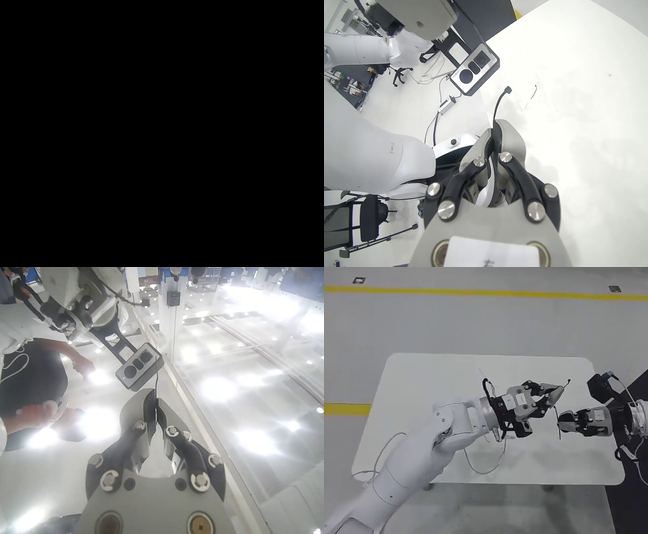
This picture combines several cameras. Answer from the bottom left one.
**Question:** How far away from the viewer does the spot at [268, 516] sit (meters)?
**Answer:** 2.810 m.

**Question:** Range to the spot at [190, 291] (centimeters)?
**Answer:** 548.4 cm.

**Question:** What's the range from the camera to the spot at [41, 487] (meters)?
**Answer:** 2.465 m.

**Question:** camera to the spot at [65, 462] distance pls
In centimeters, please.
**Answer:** 275.9 cm.

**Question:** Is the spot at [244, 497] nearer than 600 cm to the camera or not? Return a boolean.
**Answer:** True

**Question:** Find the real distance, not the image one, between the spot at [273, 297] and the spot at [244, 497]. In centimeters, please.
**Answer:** 697.0 cm.

